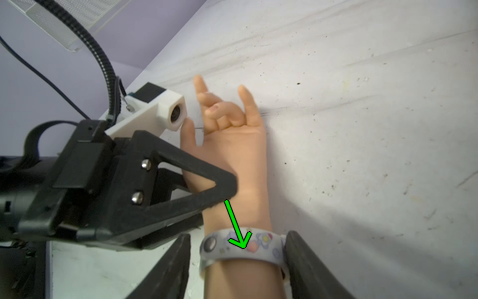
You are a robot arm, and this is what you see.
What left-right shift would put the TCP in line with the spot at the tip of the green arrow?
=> right: 0.4 cm
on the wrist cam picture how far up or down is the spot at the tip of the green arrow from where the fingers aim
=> down: 0.7 cm
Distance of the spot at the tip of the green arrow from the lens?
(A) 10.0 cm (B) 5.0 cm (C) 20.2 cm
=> A
